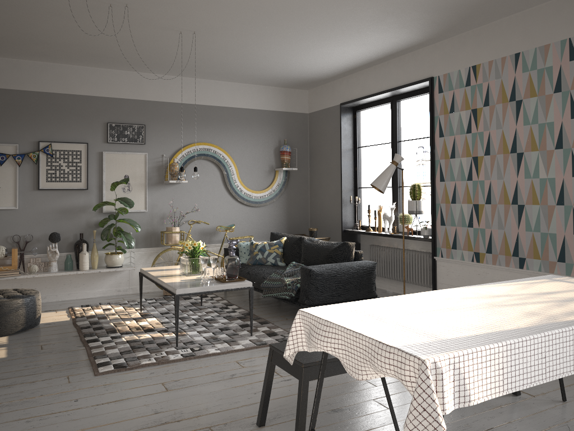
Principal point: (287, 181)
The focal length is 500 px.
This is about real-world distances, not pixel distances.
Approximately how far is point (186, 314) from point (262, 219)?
8.22 ft

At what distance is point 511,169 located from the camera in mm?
4731

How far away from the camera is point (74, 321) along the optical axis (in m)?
5.16

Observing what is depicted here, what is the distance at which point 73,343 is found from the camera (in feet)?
14.5

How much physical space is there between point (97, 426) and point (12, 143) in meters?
4.36

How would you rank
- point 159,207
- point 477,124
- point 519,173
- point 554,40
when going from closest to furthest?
point 554,40 < point 519,173 < point 477,124 < point 159,207

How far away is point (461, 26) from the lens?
503 centimetres

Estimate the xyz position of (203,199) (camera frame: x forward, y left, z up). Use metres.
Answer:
(7.18, 1.21, -0.26)

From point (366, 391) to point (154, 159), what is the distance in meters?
4.61

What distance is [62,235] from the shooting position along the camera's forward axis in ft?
20.6

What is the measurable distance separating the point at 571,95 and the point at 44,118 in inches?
229

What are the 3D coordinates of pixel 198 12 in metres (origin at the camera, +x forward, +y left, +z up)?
(4.58, 0.82, 1.56)

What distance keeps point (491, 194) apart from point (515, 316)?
3.05 m

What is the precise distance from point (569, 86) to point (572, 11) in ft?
2.07

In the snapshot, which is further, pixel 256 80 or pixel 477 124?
pixel 256 80

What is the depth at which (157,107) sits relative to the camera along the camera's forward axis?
6903 millimetres

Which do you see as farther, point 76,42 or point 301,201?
point 301,201

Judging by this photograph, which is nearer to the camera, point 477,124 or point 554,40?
point 554,40

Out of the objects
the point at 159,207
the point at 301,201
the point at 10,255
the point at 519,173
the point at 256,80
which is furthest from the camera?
the point at 301,201

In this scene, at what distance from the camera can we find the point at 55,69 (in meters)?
6.30

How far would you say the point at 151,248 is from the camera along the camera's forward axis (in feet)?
22.2

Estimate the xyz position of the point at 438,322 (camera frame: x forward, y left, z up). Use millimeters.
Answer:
(2008, -614, -572)

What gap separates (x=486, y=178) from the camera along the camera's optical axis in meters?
4.98
